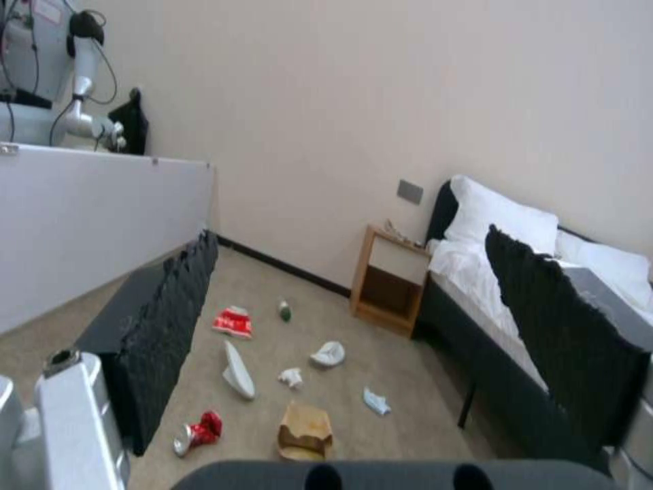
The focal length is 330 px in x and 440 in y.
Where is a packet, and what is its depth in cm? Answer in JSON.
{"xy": [234, 322], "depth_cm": 139.3}
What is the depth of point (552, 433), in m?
1.00
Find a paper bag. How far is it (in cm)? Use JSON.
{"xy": [305, 430], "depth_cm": 94.2}
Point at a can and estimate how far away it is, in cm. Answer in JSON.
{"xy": [196, 431], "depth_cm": 82.9}
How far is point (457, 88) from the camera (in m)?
2.24
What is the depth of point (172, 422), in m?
0.88
